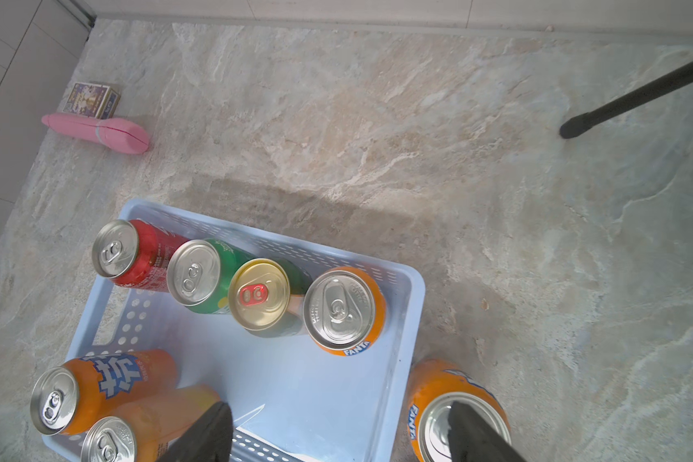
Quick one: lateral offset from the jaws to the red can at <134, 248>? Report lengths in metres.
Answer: Close to 0.199 m to the left.
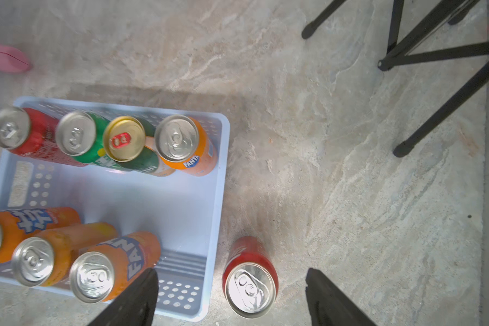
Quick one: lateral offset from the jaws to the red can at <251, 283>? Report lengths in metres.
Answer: Close to 0.021 m to the right.
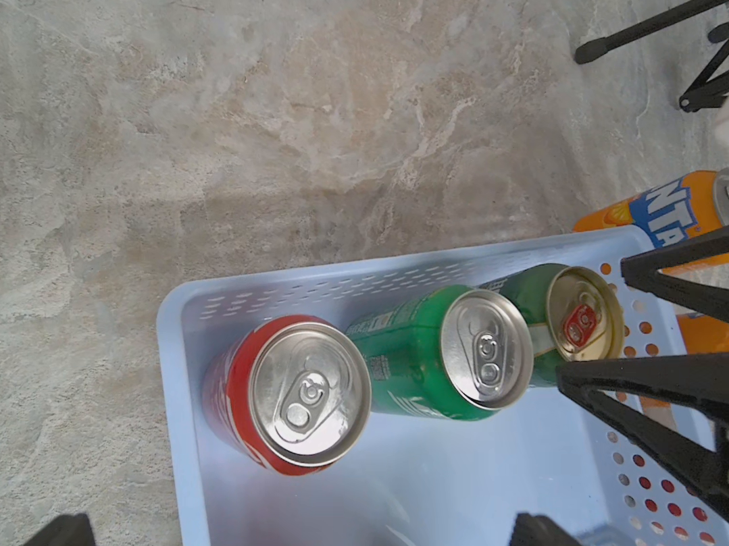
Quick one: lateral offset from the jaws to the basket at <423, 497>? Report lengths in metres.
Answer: Close to 0.081 m to the right.
